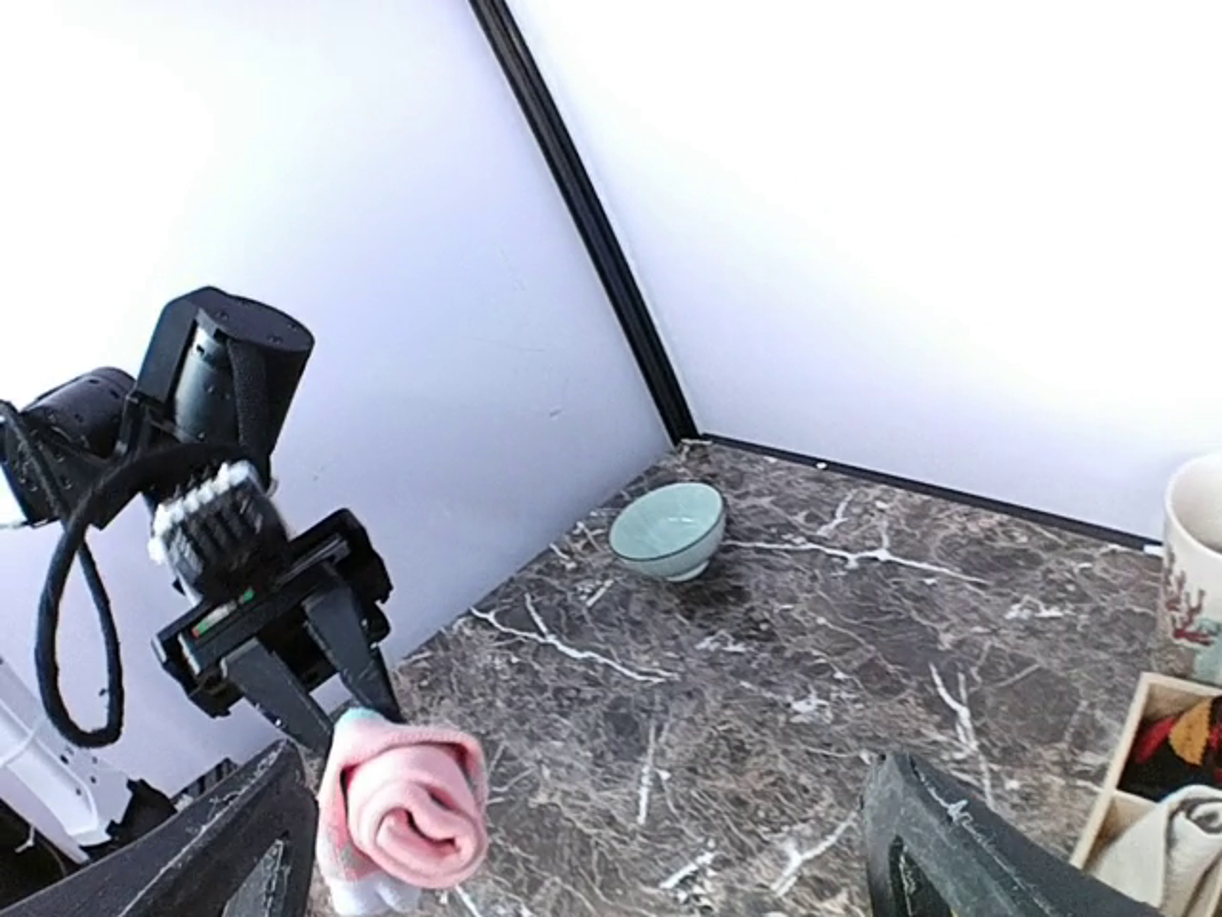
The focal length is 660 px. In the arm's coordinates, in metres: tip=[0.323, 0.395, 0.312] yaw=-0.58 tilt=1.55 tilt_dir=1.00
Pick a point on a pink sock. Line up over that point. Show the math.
Pink sock: pixel (405, 831)
Going straight down, the gripper lands: below the image
Gap right in the image ~ -0.072 m
Gap up in the image ~ 0.027 m
Image right, in the arm's axes = (cos(yaw), sin(yaw)) = (cos(-0.58), sin(-0.58)) = (0.836, -0.548)
Image up, in the arm's axes = (-sin(yaw), cos(yaw)) = (0.548, 0.836)
Move = gap right * image right + gap up * image up = -0.072 * (0.836, -0.548) + 0.027 * (0.548, 0.836) = (-0.045, 0.062) m
New position = tip + move = (0.323, 0.395) + (-0.045, 0.062) = (0.278, 0.457) m
Length of the move = sqrt((-0.045)**2 + 0.062**2) = 0.077 m
Lined up before the move (within 0.02 m)? 0.077 >= 0.02, so no
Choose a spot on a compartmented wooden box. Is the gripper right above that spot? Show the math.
Compartmented wooden box: pixel (1110, 822)
Going straight down, the gripper lands: below the image
Gap right in the image ~ 0.164 m
Gap up in the image ~ 0.054 m
Image right, in the arm's axes = (cos(yaw), sin(yaw)) = (cos(-0.58), sin(-0.58)) = (0.836, -0.548)
Image up, in the arm's axes = (-sin(yaw), cos(yaw)) = (0.548, 0.836)
Move = gap right * image right + gap up * image up = 0.164 * (0.836, -0.548) + 0.054 * (0.548, 0.836) = (0.167, -0.045) m
New position = tip + move = (0.323, 0.395) + (0.167, -0.045) = (0.490, 0.350) m
Length of the move = sqrt(0.167**2 + (-0.045)**2) = 0.173 m
Lined up (within 0.02 m)? 0.173 >= 0.02, so no
